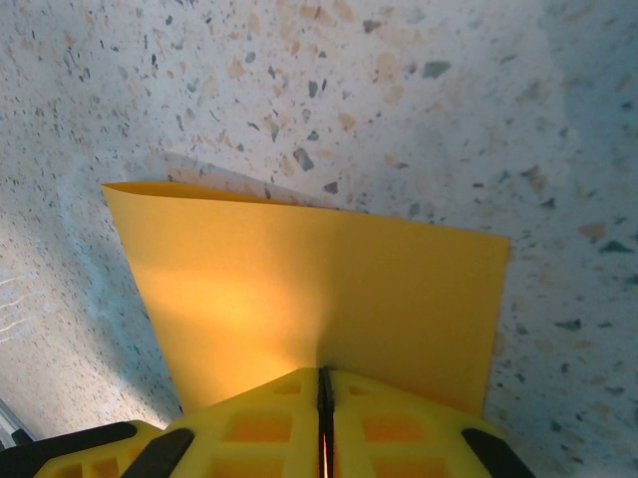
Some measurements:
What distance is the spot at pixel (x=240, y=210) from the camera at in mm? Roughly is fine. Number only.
84

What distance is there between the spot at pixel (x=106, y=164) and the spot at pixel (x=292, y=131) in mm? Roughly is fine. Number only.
74

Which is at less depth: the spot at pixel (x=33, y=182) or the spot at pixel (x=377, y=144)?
spot at pixel (x=377, y=144)

